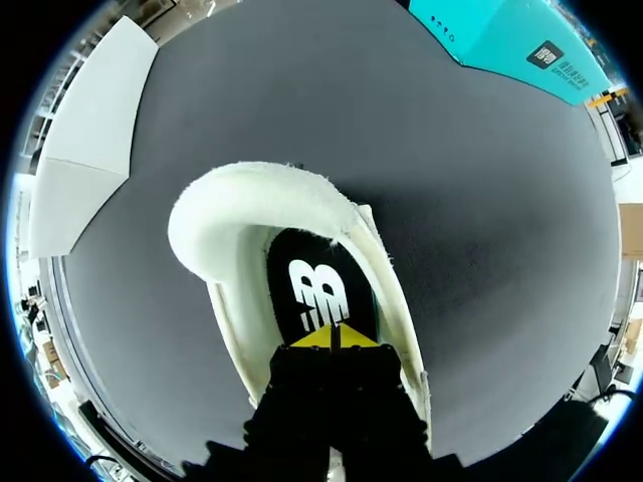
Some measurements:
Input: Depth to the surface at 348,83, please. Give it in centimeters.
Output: Roughly 14.4cm.
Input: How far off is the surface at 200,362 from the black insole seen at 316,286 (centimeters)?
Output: Roughly 17.1cm.
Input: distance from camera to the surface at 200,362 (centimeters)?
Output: Roughly 16.2cm.
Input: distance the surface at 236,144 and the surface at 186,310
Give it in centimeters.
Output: Roughly 16.0cm.
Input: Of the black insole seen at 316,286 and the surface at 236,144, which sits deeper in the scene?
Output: The surface at 236,144.
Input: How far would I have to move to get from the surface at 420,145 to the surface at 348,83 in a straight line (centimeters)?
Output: Roughly 8.4cm.
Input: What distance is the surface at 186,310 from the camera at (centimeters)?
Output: Roughly 15.9cm.
